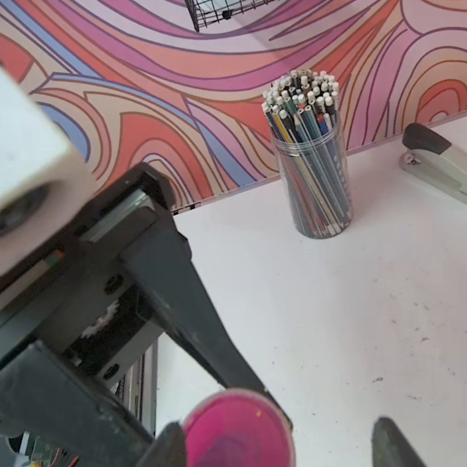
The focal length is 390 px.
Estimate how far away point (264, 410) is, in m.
0.11
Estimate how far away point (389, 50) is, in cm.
60.5
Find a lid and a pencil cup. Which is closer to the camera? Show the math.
Lid: at (236, 430), depth ≈ 10.4 cm
Pencil cup: at (310, 163), depth ≈ 44.8 cm
Comparison: 10.4 < 44.8
Closer: lid
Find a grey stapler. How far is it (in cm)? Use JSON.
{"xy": [434, 161], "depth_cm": 52.3}
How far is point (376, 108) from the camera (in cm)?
66.0
